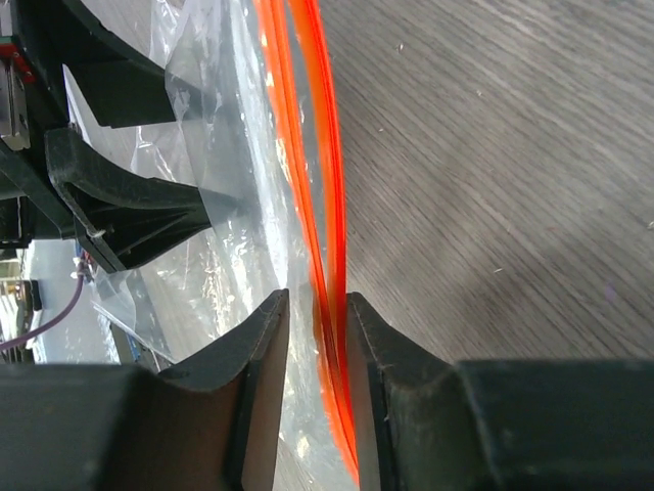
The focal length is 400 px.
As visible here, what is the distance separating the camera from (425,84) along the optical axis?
0.532 ft

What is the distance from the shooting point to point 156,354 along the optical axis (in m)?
0.373

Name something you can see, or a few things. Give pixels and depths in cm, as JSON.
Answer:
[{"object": "zipper strip", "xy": [330, 153], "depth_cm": 13.8}]

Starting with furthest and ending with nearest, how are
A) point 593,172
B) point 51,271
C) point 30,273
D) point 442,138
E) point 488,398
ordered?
point 30,273, point 51,271, point 442,138, point 593,172, point 488,398

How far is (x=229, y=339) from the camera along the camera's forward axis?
0.096 meters

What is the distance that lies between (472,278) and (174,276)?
0.262m

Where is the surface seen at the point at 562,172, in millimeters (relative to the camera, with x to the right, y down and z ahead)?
(78, -25, 129)

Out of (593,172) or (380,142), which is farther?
(380,142)

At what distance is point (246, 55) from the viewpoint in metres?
0.243

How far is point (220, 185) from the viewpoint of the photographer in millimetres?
273

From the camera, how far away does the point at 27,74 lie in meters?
0.170

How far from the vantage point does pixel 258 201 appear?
24.2 cm

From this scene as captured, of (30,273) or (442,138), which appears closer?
(442,138)

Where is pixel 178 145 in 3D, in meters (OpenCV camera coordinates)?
(-0.113, -0.082, 0.314)

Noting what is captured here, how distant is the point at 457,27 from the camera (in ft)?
0.497

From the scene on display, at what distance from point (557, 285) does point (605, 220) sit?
25 mm

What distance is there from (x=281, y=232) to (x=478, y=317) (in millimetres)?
114

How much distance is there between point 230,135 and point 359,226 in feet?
0.408
